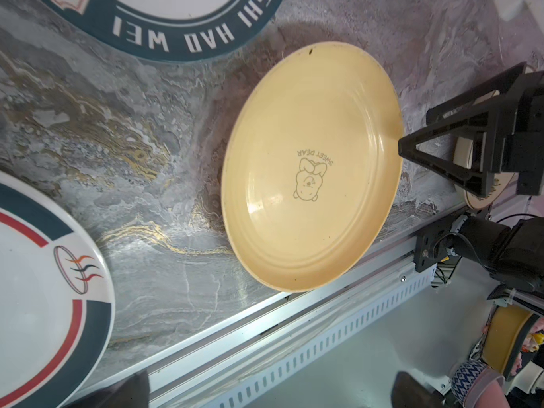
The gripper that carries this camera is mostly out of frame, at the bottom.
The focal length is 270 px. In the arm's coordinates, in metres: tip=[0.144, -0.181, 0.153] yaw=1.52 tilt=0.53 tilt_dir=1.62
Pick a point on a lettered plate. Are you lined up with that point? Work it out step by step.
Lettered plate: pixel (4, 291)
Where the gripper would land: (172, 235)
Error right in the image ≈ -0.103 m
Error up in the image ≈ -0.011 m
Image right, in the arm's axes = (cos(yaw), sin(yaw)) = (cos(1.52), sin(1.52)) = (0.051, 0.999)
Image up, in the arm's axes = (-sin(yaw), cos(yaw)) = (-0.999, 0.051)
Move = error right × image right + error up × image up = -0.103 × (0.051, 0.999) + (-0.011) × (-0.999, 0.051) = (0.006, -0.103) m
Goal = tip + move = (0.144, -0.181) + (0.006, -0.103) = (0.150, -0.284) m
Distance to move = √(0.006² + (-0.103)²) = 0.103 m
Lined up (within 0.02 m)? 0.103 ≥ 0.02, so no
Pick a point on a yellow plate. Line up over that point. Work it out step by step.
Yellow plate: pixel (311, 168)
Where the gripper would land: (172, 235)
Error right in the image ≈ 0.132 m
Error up in the image ≈ 0.037 m
Image right, in the arm's axes = (cos(yaw), sin(yaw)) = (cos(1.52), sin(1.52)) = (0.051, 0.999)
Image up, in the arm's axes = (-sin(yaw), cos(yaw)) = (-0.999, 0.051)
Move = error right × image right + error up × image up = 0.132 × (0.051, 0.999) + 0.037 × (-0.999, 0.051) = (-0.030, 0.134) m
Goal = tip + move = (0.144, -0.181) + (-0.030, 0.134) = (0.114, -0.047) m
Distance to move = √((-0.030)² + 0.134²) = 0.137 m
Lined up before the move (within 0.02 m)? 0.137 ≥ 0.02, so no
